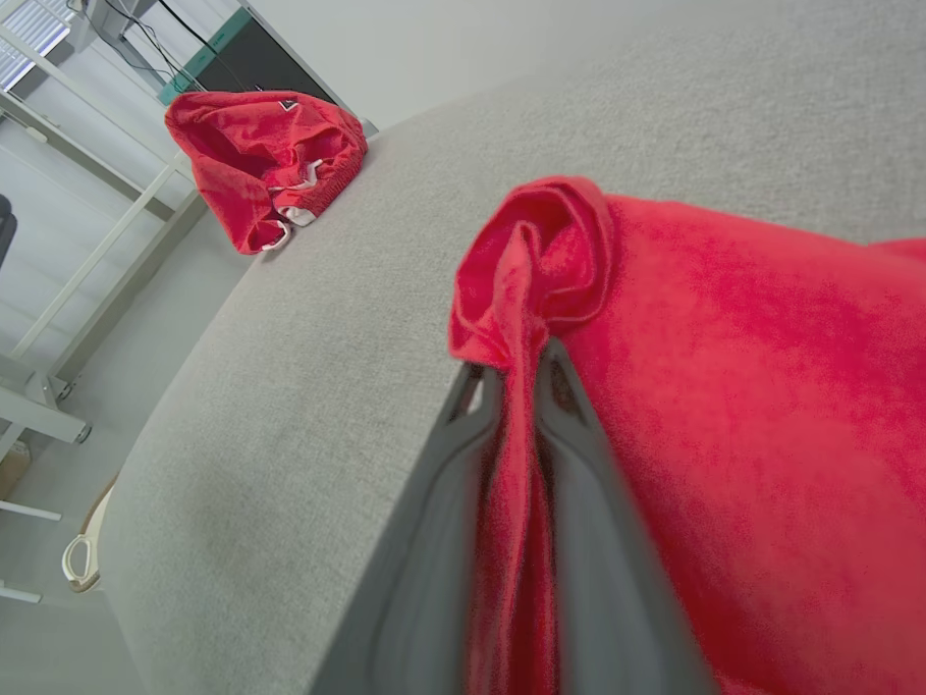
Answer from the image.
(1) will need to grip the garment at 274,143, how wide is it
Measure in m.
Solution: 0.147 metres.
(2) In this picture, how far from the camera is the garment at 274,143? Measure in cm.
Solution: 45.2 centimetres.
